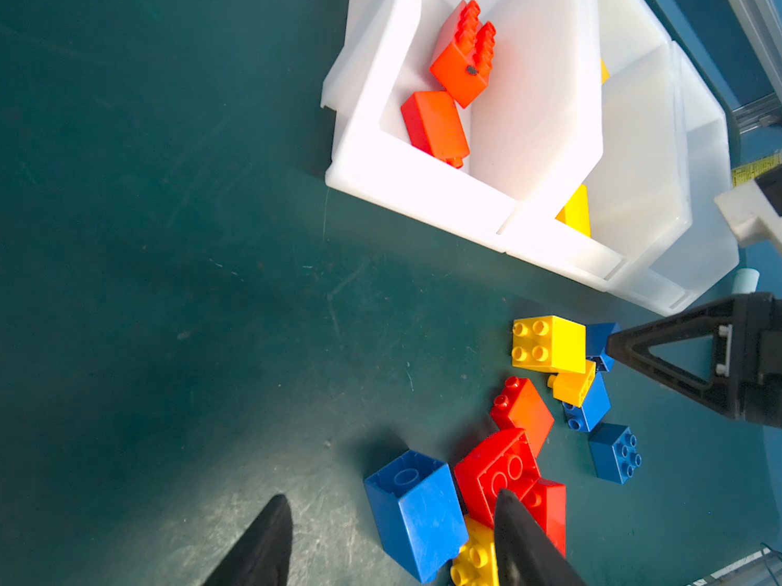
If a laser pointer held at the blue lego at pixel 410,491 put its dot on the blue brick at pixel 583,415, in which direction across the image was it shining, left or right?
right
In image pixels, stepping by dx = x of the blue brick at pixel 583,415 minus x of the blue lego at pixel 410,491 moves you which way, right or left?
right
